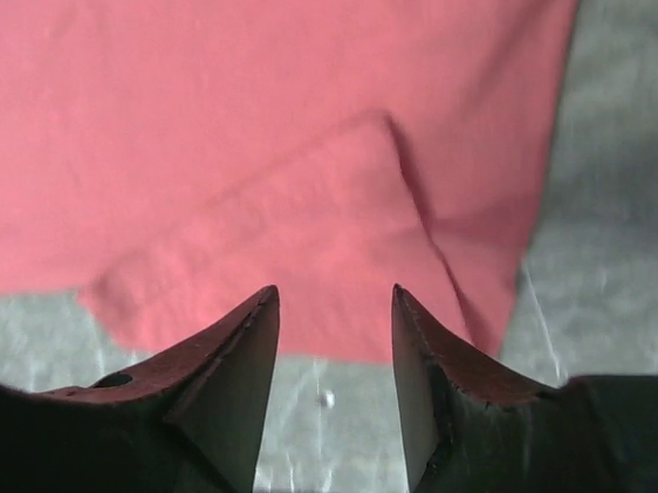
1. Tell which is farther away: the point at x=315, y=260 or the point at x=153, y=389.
The point at x=315, y=260
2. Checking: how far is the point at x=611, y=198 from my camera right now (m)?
0.154 m
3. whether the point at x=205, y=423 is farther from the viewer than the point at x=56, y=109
No
